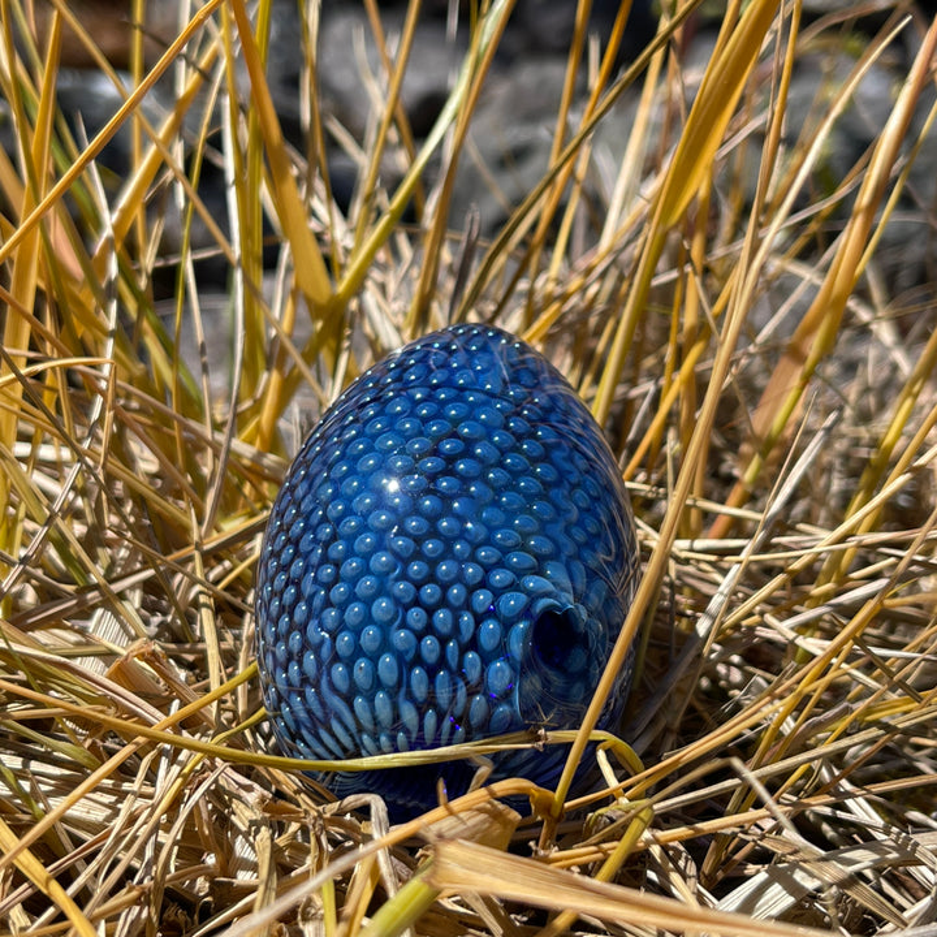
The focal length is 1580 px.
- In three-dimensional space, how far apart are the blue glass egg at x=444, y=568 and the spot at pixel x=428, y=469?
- 1.6 centimetres
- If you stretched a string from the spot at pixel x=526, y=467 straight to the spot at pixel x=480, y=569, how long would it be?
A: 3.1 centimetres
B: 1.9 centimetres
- B: 1.9 centimetres
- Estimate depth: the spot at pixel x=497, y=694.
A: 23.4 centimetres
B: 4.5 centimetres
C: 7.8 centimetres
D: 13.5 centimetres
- A: 23.4 centimetres
